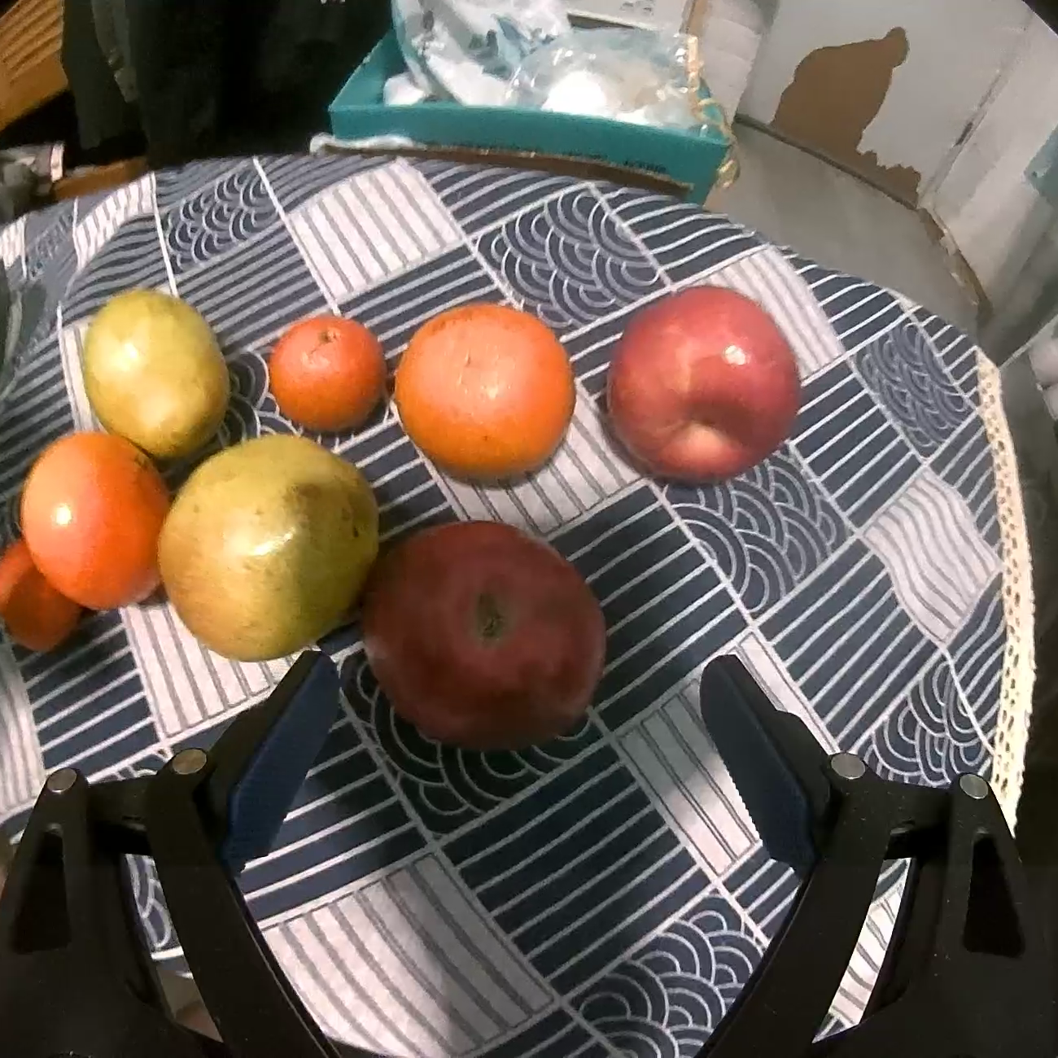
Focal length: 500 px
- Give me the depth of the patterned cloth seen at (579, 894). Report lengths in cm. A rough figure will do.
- 14 centimeters
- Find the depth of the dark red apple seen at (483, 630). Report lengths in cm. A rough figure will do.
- 12 centimeters
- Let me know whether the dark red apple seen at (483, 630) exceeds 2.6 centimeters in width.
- yes
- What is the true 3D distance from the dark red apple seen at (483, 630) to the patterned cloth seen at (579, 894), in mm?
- 105 millimeters
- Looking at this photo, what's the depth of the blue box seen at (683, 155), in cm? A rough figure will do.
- 32 centimeters
